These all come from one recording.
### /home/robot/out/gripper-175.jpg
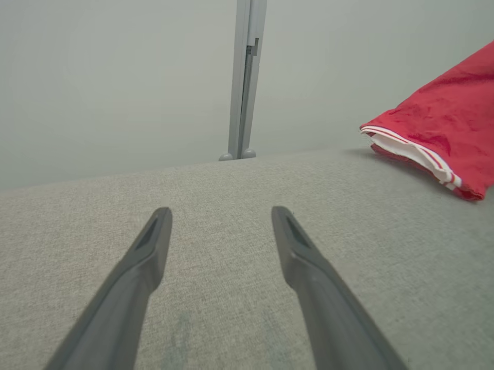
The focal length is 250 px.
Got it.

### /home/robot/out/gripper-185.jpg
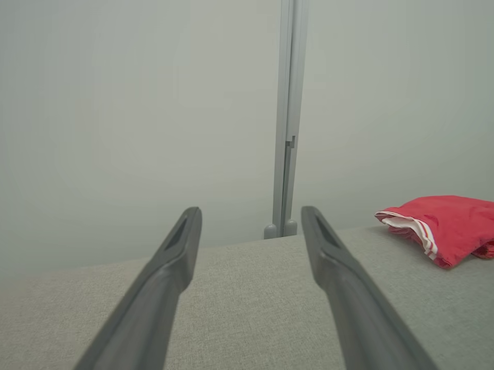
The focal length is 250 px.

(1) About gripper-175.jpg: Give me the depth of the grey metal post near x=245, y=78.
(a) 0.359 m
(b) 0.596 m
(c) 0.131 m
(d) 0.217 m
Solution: b
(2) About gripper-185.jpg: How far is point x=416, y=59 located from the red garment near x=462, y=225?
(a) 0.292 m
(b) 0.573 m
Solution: b
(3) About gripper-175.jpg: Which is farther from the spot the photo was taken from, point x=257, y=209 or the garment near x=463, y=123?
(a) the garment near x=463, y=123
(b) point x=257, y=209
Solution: a
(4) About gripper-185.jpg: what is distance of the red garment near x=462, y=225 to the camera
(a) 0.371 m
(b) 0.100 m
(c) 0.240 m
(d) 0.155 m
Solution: a
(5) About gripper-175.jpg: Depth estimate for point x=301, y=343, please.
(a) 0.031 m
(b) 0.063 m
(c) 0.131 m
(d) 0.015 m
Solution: c
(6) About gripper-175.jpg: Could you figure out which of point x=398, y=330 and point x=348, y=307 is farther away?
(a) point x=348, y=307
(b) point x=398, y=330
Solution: b
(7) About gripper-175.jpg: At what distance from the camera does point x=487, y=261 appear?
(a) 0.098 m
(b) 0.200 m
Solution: b
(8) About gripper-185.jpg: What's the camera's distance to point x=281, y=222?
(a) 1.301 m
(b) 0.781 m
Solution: b
